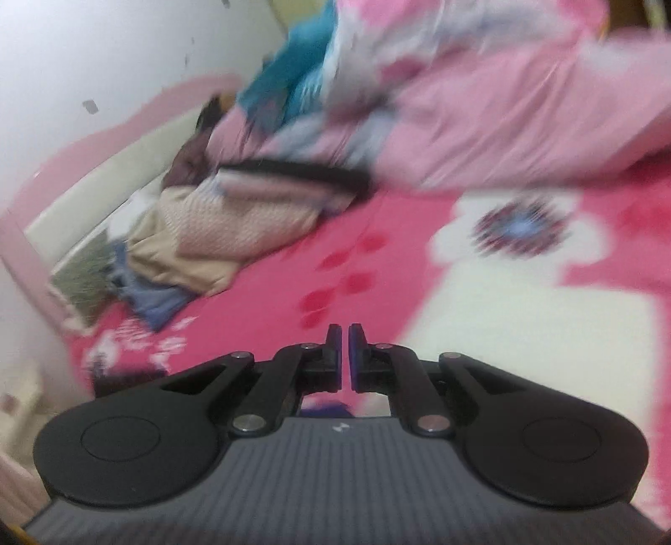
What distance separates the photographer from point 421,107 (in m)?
0.56

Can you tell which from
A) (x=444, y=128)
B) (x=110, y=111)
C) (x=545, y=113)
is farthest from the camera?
(x=110, y=111)

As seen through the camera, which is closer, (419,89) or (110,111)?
(419,89)

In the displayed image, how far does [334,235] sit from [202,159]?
2.587ft

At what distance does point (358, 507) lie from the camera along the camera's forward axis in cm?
3.4

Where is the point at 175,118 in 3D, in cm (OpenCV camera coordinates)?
(-80.3, -68.0, 124.3)

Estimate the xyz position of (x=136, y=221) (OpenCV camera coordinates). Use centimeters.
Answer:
(-46.2, -8.6, 59.0)

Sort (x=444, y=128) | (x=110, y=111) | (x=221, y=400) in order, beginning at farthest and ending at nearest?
1. (x=110, y=111)
2. (x=444, y=128)
3. (x=221, y=400)

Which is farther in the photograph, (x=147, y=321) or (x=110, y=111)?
(x=110, y=111)

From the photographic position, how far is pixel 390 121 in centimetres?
62.5

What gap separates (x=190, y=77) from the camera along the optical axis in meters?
1.36

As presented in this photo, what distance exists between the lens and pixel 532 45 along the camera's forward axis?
379 mm

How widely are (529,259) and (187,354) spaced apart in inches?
20.55

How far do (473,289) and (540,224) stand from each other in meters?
0.14

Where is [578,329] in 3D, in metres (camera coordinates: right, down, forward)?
(0.225, 0.067, 0.230)

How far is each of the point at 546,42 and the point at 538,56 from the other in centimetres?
5.8

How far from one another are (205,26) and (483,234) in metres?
2.03

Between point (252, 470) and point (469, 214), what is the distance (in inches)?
18.31

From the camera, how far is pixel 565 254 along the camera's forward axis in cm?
30.3

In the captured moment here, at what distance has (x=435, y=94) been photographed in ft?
1.73

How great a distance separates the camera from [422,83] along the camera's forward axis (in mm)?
556

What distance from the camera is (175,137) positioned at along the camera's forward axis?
1220 mm

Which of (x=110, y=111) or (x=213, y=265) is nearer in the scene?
(x=213, y=265)
